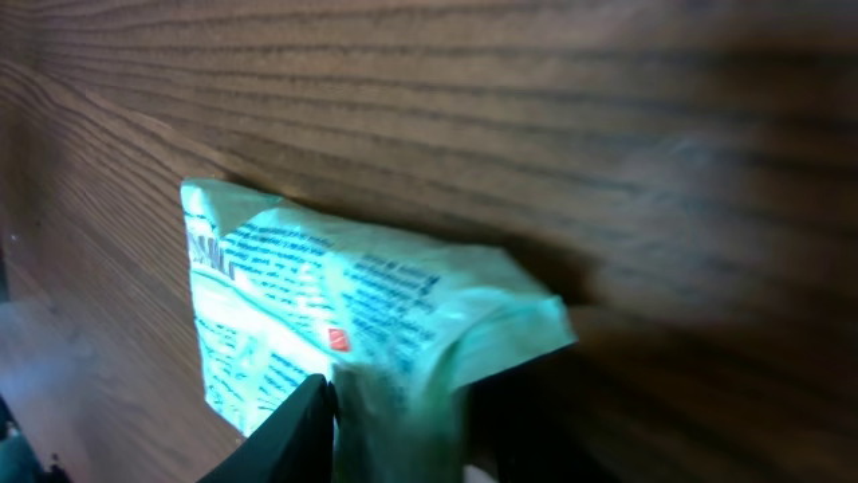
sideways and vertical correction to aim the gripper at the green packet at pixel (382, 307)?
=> 8 mm left and 23 mm up
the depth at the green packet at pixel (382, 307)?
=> 85 mm
